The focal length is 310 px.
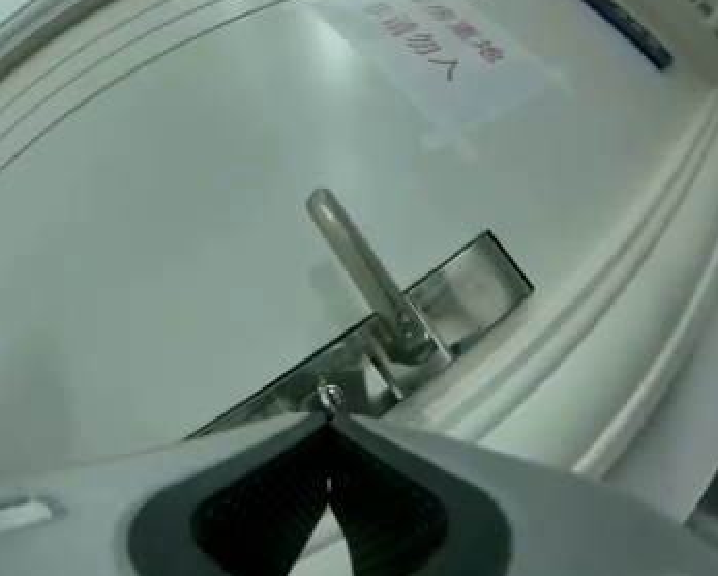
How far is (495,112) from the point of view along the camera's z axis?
0.304 metres

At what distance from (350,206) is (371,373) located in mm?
143

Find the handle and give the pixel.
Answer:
[361, 270]

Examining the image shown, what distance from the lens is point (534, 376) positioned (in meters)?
0.223

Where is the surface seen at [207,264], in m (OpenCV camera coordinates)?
(-0.131, -0.019, 0.253)

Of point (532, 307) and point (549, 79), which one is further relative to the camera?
point (549, 79)

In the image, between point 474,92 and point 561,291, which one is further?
point 474,92

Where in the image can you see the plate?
[464, 289]

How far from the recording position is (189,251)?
254 mm

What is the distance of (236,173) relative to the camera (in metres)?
0.271

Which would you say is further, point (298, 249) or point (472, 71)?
point (472, 71)

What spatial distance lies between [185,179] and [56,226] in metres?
0.166

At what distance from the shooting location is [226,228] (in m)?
0.260

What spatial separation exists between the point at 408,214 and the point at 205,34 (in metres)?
0.374

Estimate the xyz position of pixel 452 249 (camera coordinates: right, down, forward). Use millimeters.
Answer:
(82, -32, 268)

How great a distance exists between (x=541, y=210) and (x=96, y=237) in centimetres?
44.7

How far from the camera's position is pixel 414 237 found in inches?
10.57

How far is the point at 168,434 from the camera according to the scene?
22.4cm

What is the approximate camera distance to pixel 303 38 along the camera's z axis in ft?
1.028
